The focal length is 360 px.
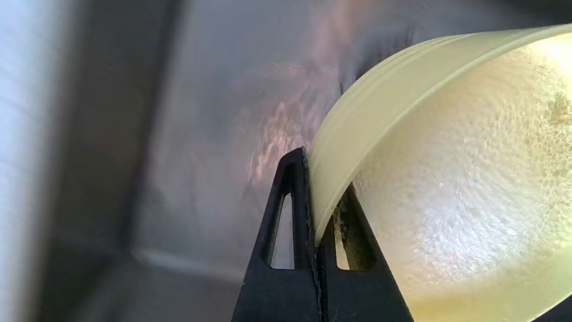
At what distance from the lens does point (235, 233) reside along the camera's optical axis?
0.42 m

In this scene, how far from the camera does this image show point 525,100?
0.14m

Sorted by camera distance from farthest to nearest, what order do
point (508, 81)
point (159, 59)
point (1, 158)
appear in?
point (159, 59) → point (1, 158) → point (508, 81)

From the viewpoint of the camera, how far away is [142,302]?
1.119ft

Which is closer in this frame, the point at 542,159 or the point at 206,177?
the point at 542,159

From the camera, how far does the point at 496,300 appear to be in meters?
0.14

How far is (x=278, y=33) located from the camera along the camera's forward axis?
0.40 m

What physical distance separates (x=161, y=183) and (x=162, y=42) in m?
0.15

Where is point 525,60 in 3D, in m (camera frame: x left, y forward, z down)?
(-0.081, 0.126, -0.034)

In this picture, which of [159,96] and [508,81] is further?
[159,96]

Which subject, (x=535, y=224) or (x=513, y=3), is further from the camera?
(x=513, y=3)

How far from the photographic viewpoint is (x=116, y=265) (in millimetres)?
366

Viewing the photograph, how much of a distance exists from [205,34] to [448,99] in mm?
311

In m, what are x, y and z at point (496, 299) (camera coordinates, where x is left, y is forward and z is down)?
(-0.085, 0.146, 0.056)

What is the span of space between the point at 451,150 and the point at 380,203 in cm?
3.6

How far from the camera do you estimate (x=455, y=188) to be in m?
0.16

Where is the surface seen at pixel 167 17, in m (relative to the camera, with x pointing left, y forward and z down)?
(0.122, 0.371, -0.147)

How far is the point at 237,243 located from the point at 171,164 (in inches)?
4.71

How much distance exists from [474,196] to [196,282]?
0.32 meters

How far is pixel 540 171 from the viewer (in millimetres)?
145

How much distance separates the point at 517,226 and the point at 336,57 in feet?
1.00

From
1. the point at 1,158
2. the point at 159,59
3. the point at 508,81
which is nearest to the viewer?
the point at 508,81

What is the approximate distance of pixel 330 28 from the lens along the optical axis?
41.0cm
